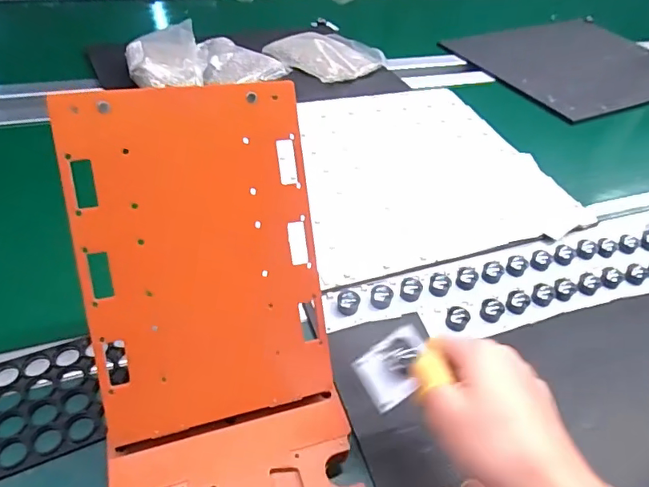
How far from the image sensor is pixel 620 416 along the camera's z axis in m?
0.442

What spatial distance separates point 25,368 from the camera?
0.420 meters

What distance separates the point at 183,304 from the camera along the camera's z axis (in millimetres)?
348

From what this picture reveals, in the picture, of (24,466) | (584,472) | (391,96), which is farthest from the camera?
(391,96)

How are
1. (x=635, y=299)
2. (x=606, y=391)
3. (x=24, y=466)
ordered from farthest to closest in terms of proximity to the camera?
1. (x=635, y=299)
2. (x=606, y=391)
3. (x=24, y=466)

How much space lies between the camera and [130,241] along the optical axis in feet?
1.082

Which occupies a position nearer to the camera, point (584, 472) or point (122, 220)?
point (584, 472)

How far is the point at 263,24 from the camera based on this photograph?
1.294 m

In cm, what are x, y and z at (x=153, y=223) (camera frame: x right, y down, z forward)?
(-11.5, -1.3, 33.7)

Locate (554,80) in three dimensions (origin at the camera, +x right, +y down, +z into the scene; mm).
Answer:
(451, -320, 980)

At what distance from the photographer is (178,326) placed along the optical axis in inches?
13.68

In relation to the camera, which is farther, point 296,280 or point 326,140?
point 326,140

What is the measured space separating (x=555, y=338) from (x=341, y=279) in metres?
0.220

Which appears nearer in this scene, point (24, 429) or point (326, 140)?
point (24, 429)

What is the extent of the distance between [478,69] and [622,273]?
570 millimetres

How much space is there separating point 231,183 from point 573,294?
384 millimetres

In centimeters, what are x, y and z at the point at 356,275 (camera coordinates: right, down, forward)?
(3.4, 3.4, 53.9)

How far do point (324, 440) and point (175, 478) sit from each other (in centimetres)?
10.6

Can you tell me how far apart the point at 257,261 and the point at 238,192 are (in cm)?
5.1

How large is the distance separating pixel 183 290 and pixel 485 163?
526mm

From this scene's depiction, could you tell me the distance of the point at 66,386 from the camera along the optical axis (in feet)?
1.355

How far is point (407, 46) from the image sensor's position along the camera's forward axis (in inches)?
52.84

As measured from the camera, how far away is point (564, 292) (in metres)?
0.525
